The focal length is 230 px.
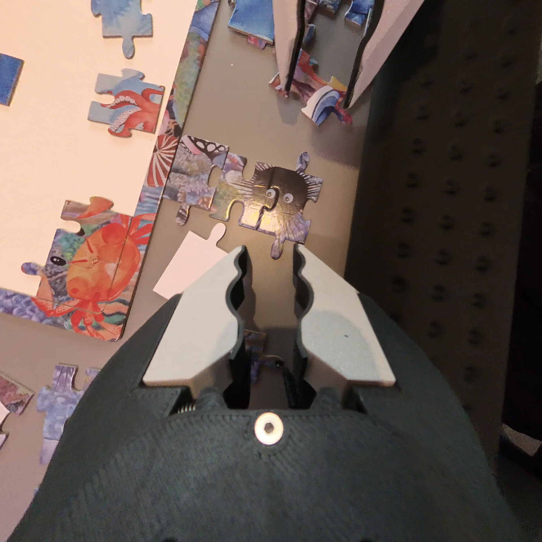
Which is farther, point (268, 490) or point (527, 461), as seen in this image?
point (527, 461)

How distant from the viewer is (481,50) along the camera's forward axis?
0.14m

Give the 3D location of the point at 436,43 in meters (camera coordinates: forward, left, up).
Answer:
(0.141, -0.103, 0.142)

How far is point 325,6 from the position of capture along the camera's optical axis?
0.531 feet

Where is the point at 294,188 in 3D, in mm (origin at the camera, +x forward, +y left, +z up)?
(156, -16, 57)

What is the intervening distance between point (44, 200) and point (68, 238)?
1.24 inches

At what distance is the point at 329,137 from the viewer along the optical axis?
0.16 m

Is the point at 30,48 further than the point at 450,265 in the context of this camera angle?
Yes

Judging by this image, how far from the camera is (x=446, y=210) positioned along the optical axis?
0.445 ft

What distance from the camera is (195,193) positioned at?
15.6 centimetres

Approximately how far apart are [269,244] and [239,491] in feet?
0.42

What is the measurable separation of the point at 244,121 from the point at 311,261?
0.12 metres

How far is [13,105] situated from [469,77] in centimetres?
30.1

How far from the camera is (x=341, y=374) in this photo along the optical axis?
64mm

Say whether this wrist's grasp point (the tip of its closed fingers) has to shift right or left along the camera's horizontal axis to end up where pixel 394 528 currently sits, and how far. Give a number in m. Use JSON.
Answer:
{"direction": "right", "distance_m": 0.020}

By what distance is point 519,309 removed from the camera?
15.7cm

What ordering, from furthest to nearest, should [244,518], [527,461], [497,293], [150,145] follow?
[527,461]
[150,145]
[497,293]
[244,518]

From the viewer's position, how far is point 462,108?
0.455 feet

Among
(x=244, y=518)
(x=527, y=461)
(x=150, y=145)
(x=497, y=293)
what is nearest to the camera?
(x=244, y=518)

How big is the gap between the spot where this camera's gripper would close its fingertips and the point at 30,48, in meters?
0.22

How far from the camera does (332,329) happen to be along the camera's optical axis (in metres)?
0.08

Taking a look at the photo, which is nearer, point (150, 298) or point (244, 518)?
point (244, 518)

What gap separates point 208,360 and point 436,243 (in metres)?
0.14

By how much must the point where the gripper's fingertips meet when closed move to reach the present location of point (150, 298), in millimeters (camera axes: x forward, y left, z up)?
(1, 81, -34)

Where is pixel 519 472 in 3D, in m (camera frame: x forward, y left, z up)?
(0.274, -0.300, -0.243)

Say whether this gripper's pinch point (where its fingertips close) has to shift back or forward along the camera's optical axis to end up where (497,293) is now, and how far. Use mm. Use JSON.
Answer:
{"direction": "back", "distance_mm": 19}

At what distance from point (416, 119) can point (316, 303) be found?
13.6 centimetres
